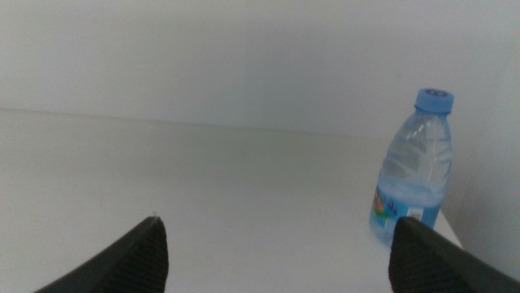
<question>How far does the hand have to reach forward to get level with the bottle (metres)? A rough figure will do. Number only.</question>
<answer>0.23</answer>
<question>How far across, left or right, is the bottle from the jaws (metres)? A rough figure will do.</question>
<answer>right by 0.14</answer>
